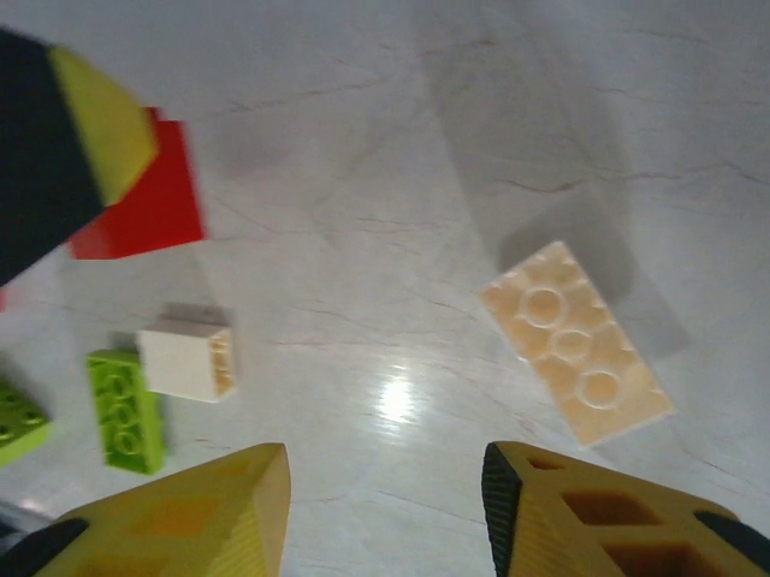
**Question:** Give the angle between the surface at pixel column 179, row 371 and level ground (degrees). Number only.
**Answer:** 1

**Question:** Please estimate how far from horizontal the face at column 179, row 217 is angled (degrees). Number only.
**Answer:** 69

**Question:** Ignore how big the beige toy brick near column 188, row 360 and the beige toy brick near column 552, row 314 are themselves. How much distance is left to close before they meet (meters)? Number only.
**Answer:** 0.117

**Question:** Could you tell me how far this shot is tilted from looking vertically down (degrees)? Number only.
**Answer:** 23

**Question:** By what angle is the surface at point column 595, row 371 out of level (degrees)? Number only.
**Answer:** 3

